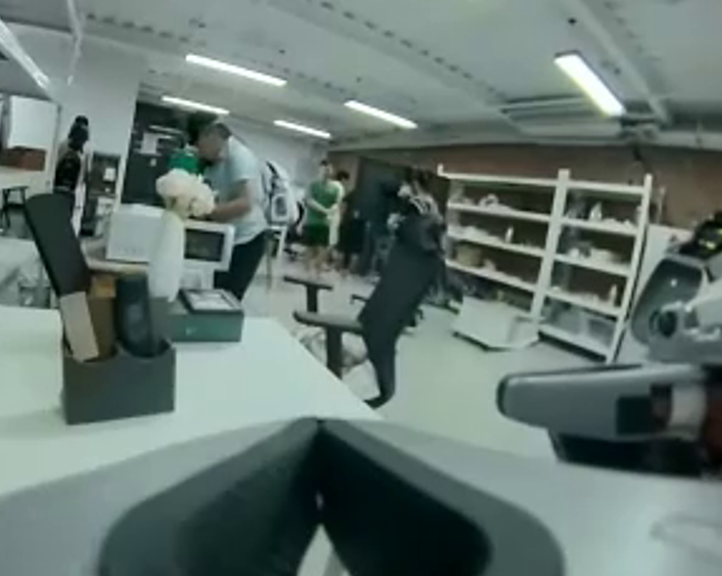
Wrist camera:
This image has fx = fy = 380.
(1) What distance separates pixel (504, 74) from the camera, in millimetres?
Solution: It's about 3694 mm away.
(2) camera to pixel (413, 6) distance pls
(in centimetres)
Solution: The depth is 269.2 cm.
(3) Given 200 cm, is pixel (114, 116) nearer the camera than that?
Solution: Nope.
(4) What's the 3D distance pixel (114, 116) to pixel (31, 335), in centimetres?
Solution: Around 525.9 cm, point to point.
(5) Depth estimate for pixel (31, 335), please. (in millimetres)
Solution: I'd say 588 mm.
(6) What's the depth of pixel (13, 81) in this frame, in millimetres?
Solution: That's 1064 mm.
